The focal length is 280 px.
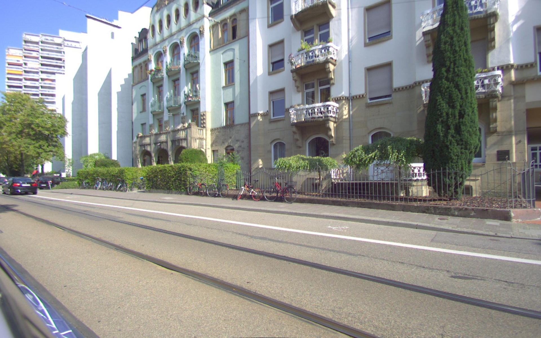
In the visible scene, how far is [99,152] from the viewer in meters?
44.8

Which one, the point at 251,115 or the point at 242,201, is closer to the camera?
the point at 242,201

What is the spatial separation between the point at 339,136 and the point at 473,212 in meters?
9.56

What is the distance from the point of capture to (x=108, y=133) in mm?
45483

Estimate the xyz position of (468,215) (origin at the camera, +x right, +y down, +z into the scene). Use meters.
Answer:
(6.11, 1.39, 8.50)

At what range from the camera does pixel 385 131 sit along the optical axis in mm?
16130

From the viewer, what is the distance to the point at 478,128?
9.02 m

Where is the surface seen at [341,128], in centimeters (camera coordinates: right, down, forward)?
(460, -235, 1713)

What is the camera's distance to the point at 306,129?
61.4ft

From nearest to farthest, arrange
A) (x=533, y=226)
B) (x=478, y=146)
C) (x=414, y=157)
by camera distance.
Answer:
(x=533, y=226), (x=478, y=146), (x=414, y=157)

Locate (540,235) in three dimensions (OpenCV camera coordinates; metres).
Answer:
(6.35, 1.52, 6.52)

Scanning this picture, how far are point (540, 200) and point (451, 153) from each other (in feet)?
8.35

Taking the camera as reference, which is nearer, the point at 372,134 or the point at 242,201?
the point at 242,201

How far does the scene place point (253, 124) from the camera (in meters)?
21.9

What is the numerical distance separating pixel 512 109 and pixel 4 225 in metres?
19.3

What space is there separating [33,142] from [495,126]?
4961 cm

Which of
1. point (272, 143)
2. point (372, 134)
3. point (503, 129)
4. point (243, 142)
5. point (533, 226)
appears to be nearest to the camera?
point (533, 226)

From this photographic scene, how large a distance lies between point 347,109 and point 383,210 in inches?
346

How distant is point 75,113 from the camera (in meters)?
54.6

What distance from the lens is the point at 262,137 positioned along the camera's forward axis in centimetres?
2162

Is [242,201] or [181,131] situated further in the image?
[181,131]

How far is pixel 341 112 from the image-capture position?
56.3 ft

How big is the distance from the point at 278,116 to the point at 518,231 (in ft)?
64.2
